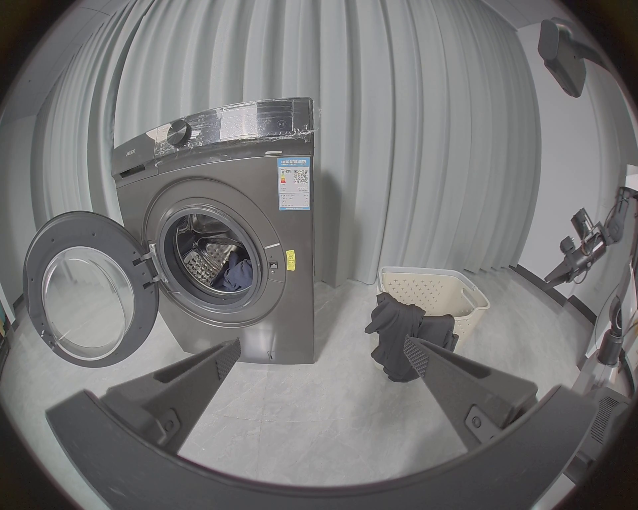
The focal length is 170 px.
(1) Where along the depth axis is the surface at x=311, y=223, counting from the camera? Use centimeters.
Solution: 37.8 centimeters
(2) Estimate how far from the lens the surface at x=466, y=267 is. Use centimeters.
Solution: 122.4 centimeters
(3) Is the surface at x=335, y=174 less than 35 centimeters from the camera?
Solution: No
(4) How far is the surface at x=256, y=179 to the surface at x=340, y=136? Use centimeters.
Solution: 64.4 centimeters
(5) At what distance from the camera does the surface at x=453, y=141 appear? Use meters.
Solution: 0.788 meters
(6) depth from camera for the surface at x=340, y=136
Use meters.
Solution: 0.748 meters
